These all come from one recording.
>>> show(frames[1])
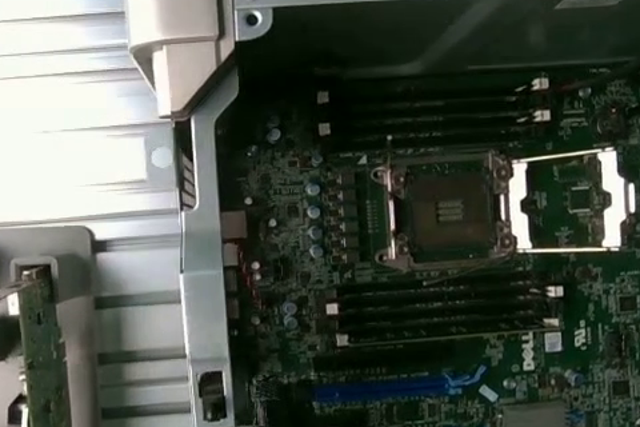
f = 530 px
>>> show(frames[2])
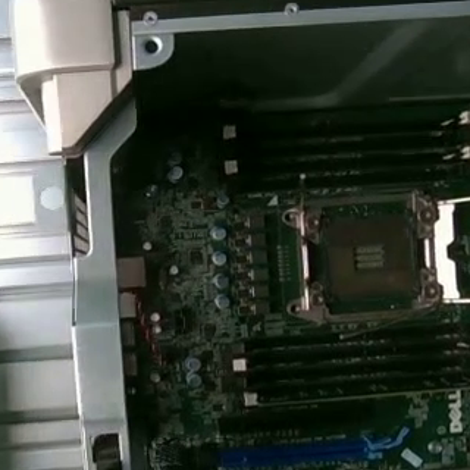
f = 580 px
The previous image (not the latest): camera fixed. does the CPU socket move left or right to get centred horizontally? Left.
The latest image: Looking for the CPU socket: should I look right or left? Right.
